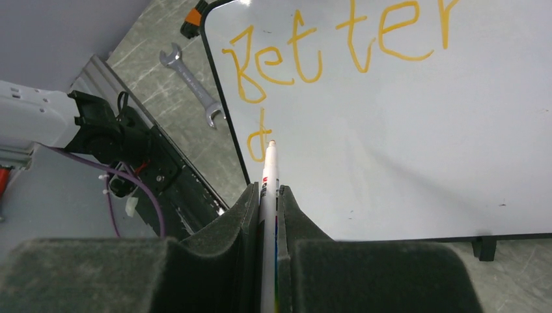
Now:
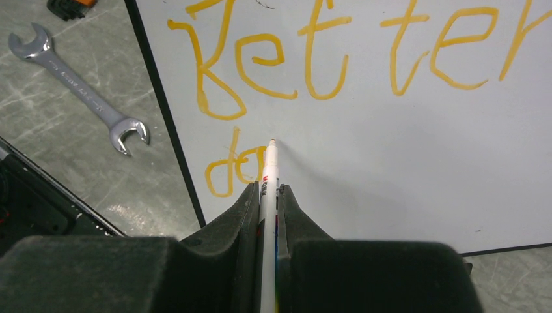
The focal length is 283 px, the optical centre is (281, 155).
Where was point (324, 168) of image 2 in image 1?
[318, 131]
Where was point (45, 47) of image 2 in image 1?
[176, 57]
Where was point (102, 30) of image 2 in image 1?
hidden
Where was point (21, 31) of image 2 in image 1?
[166, 48]
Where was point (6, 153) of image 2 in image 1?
[152, 125]
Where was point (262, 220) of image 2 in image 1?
moved
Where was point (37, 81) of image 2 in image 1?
[171, 79]
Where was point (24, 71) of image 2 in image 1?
[165, 73]
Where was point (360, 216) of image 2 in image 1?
[358, 177]
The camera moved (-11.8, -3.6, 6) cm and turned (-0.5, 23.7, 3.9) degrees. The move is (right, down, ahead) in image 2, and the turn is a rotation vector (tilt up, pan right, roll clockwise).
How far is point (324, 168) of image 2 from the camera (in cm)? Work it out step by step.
Same point in image 1: (318, 131)
Lens distortion: small
With the camera's turn undone = (318, 131) rotated by (0.5, -23.7, -3.9) degrees = (197, 129)
Disparity in x = 197 - 324 = -127 px
Pixels from centre = 197 - 281 = -84 px
Depth = (focal length · move right - pixels from centre · move ahead) / disparity = (283 · (-11.8) - (-84) · 6) / (-127) = (-3339.4 - (-504)) / (-127) = -2835.4 / (-127) = 22.3 cm
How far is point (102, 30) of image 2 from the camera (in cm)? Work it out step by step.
Same point in image 1: hidden, so can't triangulate
Depth ≈ 36.3 cm
